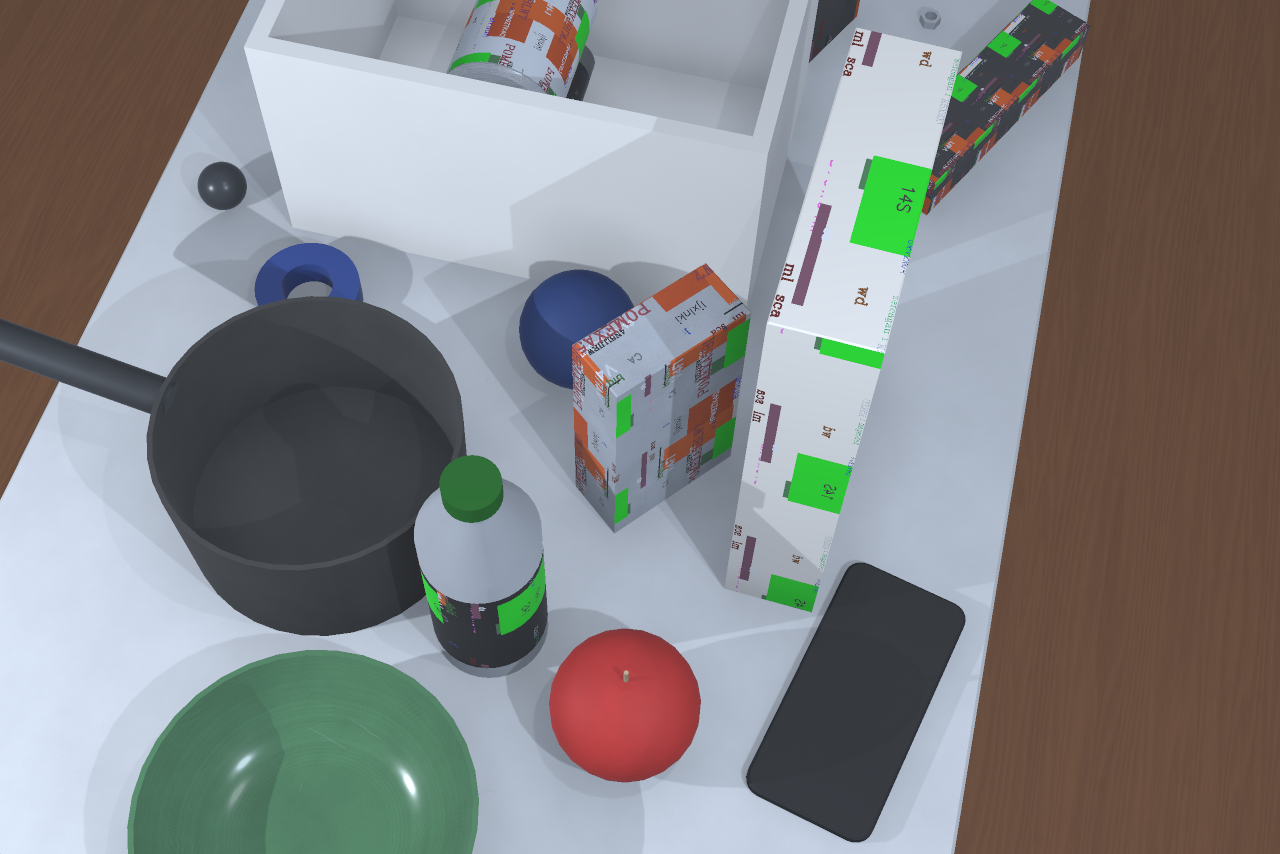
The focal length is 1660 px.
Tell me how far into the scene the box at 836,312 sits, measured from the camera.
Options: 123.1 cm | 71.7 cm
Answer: 71.7 cm
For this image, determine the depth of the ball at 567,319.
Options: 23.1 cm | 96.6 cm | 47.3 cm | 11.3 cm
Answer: 96.6 cm
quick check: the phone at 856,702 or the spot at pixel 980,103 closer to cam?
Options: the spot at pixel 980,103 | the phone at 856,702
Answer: the phone at 856,702
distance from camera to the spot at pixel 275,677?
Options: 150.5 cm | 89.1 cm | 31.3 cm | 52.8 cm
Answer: 89.1 cm
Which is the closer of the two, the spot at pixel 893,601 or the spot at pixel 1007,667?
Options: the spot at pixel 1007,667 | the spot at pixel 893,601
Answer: the spot at pixel 893,601
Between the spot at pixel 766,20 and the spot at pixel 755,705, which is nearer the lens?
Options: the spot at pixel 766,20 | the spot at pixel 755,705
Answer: the spot at pixel 755,705
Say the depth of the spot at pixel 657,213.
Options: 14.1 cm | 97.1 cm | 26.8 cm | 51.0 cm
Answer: 97.1 cm
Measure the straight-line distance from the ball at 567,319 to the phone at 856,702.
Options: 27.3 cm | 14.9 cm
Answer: 27.3 cm
